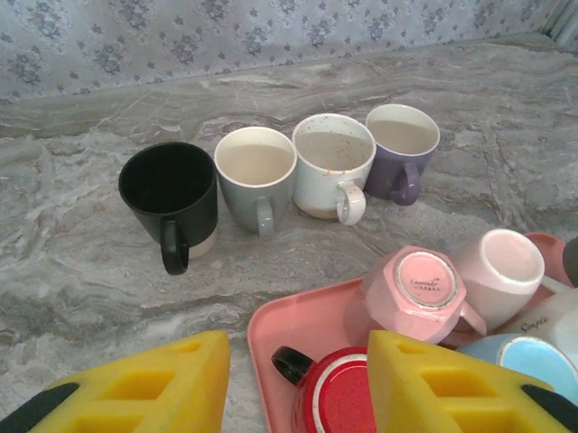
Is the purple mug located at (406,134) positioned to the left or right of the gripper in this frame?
right

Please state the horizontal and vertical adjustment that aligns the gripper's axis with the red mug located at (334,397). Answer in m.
0.026 to the right; 0.142 down

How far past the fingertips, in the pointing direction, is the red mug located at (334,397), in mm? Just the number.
95

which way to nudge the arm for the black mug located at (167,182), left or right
left

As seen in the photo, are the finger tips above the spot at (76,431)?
yes

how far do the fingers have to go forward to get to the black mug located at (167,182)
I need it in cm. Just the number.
27.5

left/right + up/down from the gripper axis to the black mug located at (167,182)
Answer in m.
0.135 to the left; 0.054 down

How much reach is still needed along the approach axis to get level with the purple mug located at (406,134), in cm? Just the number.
36.9

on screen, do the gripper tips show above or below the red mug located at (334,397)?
above

